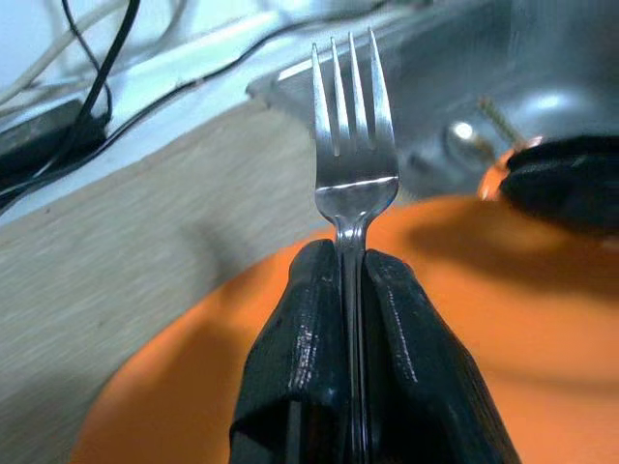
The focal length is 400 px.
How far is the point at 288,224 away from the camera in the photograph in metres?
0.245

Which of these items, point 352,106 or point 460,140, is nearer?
point 352,106

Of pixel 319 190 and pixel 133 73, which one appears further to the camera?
pixel 133 73

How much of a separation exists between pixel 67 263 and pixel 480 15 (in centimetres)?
50.4

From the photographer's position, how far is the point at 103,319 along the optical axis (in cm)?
22.2

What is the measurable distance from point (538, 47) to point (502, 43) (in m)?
0.071

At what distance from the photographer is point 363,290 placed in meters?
0.088

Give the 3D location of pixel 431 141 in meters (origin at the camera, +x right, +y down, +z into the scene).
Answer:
(0.150, -0.121, 0.512)

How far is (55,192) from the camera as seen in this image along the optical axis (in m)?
0.321

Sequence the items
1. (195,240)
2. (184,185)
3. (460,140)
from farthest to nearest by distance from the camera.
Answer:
(460,140) > (184,185) > (195,240)

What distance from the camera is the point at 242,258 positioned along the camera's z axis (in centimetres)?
23.3

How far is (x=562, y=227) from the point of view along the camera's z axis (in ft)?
0.595

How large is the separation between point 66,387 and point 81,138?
23.8 cm

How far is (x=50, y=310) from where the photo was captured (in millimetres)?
235

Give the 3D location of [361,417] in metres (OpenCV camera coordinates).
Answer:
(0.008, 0.032, 0.069)

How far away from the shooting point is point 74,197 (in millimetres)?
308

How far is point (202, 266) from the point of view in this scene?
23.5 centimetres

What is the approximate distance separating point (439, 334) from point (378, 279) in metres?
0.017

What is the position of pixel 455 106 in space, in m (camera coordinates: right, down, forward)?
(0.185, -0.172, 0.526)

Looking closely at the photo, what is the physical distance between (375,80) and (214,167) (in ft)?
0.625

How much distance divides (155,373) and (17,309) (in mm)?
129

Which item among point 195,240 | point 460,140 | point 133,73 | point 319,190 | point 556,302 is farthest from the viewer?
point 460,140

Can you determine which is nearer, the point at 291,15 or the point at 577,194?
the point at 577,194
